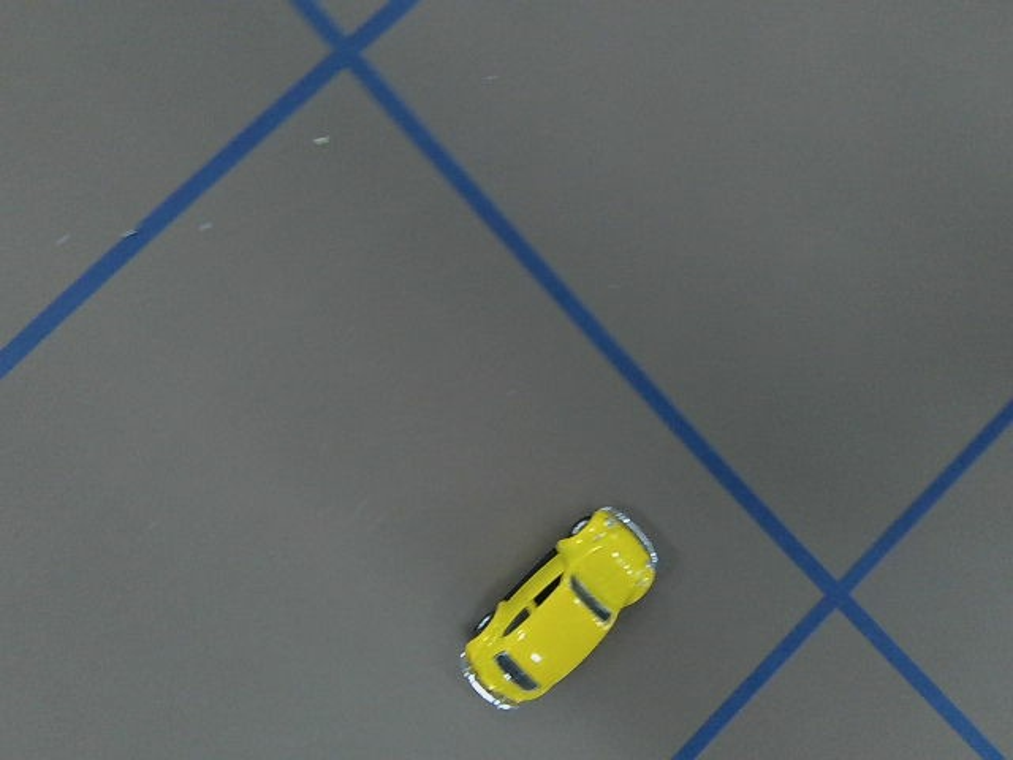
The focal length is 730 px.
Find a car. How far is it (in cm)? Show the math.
Location: (564, 605)
Endpoints: (524, 577), (595, 646)
Apparent span = √((595 − 524)² + (646 − 577)²) = 99 px
Real span ≈ 4.9 cm
Depth = focal length × real span ÷ apparent span = 730 × 4.9 ÷ 99 = 36.1 cm
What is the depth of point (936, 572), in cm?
42.6
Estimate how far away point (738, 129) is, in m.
0.400
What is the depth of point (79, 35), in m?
0.358
